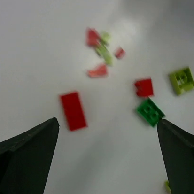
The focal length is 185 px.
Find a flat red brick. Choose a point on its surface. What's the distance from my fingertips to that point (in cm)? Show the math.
Where the fingertips would meet: at (106, 122), depth ≈ 14.9 cm
Flat red brick: at (73, 110), depth ≈ 30.7 cm
Forward = object depth - fingertip depth = 30.7 - 14.9 = 15.8 cm
Right of the fingertips ≈ -6.4 cm
Down from the fingertips ≈ -0.1 cm
Total distance = sqrt(forward^2 + right^2 + down^2) = sqrt(15.8^2 + (-6.4)^2 + (-0.1)^2) = 17.0 cm
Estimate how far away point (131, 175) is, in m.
0.352
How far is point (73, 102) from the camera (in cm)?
30.6
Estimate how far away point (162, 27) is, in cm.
33.7
